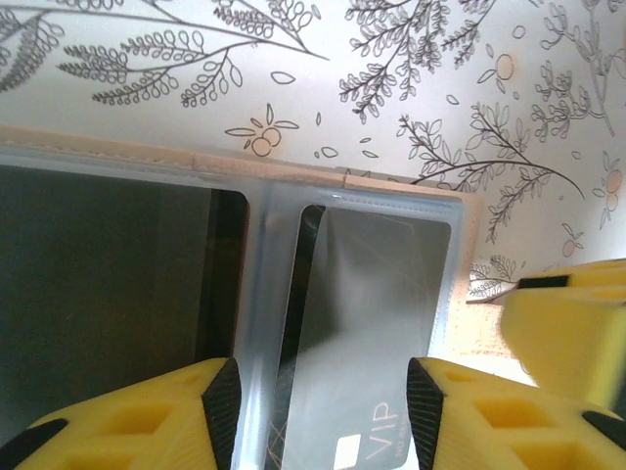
Where does the grey credit card located at (381,324) sit, left or right, with respect to the gripper?
=> right
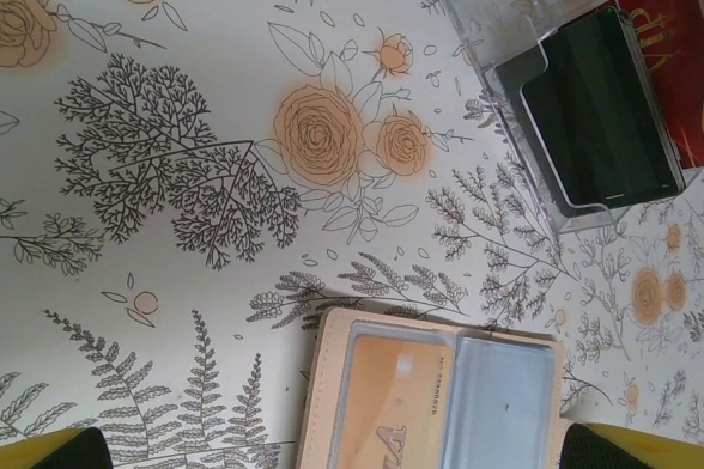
Where does the orange-yellow card located at (387,438) sit, left or right, with respect to the gripper?
=> right
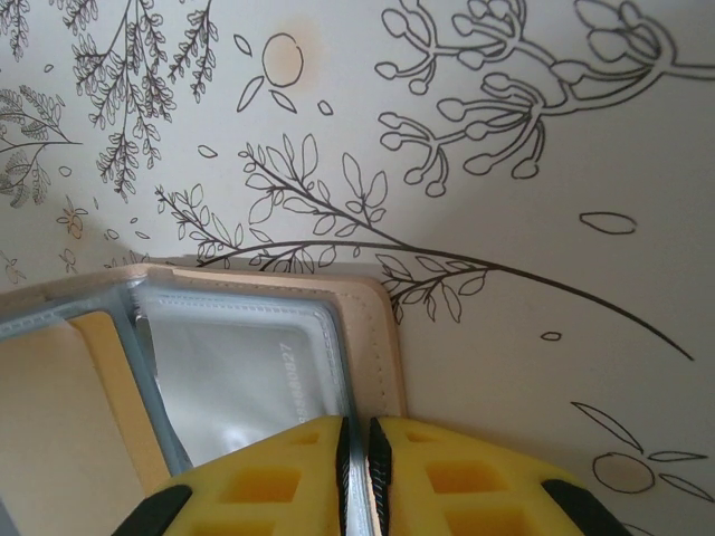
Where does the open tan wallet located at (257,357) sit, left or right, with respect to the gripper?
=> left
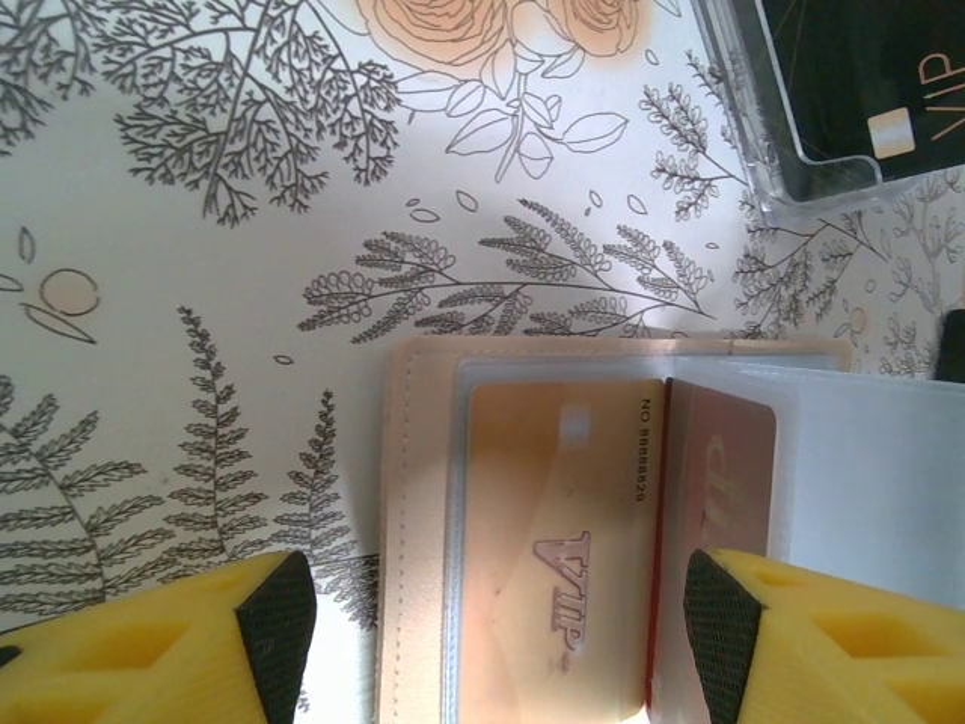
Where does the tan folding wallet located at (412,528) sit, left or right, with respect to the gripper?
=> left
